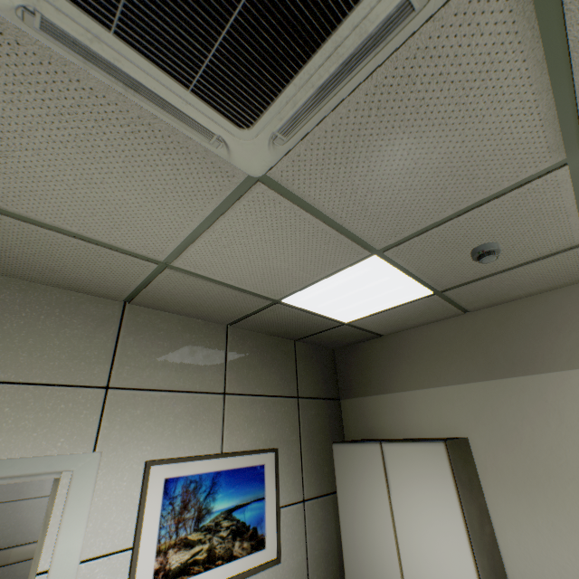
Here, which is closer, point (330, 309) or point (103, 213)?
point (103, 213)

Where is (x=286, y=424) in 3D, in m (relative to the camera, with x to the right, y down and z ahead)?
(-0.03, 1.47, 3.16)

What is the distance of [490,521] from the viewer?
97.6 inches

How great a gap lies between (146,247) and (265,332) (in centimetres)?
186

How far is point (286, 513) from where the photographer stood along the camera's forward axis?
110 inches

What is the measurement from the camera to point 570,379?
7.84 ft

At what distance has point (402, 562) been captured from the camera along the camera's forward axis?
2395 millimetres

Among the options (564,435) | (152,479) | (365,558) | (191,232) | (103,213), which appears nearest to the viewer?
(103,213)

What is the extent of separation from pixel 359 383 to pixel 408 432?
0.80 m

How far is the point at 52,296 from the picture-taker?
2.11 meters

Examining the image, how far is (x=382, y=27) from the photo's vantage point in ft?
2.56

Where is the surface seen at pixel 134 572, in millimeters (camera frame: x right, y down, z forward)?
(-1003, 1828, 1872)

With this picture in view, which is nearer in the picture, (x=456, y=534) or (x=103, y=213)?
(x=103, y=213)

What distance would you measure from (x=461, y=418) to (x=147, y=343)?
3.05 meters

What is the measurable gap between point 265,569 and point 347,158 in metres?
3.20

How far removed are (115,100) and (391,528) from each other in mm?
3457

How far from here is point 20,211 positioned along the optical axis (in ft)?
4.67

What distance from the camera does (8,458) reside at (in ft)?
5.52

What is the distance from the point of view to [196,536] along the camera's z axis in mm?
2199

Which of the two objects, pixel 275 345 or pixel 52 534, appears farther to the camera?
pixel 275 345

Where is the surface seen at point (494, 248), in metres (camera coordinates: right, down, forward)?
(1.31, -0.26, 1.85)

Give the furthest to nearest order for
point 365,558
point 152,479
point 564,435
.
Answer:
point 365,558, point 564,435, point 152,479

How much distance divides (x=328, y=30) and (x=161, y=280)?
180 cm
